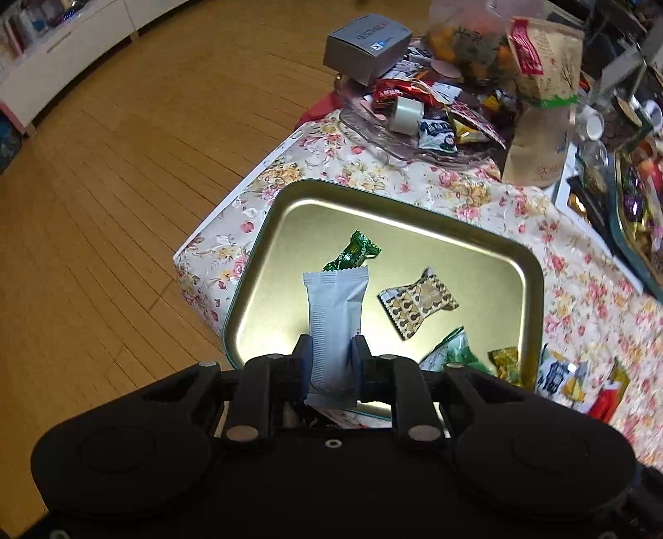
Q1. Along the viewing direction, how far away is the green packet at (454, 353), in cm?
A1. 26.6 centimetres

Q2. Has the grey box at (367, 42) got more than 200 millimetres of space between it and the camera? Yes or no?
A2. yes

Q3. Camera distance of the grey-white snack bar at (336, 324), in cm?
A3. 14.9 centimetres

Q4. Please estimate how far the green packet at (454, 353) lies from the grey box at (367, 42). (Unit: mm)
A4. 392 millimetres

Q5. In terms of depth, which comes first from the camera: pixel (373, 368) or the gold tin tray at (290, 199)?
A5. pixel (373, 368)

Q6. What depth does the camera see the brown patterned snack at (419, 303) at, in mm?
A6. 292 millimetres

